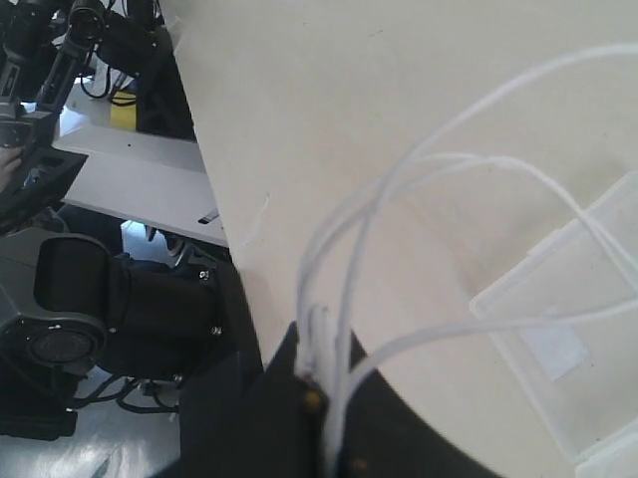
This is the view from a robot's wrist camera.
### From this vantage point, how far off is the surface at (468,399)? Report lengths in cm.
about 28.0 cm

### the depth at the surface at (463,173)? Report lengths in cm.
about 33.5 cm

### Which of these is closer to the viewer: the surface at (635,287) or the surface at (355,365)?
the surface at (355,365)

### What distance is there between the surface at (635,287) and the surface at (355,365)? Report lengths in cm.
about 20.3 cm

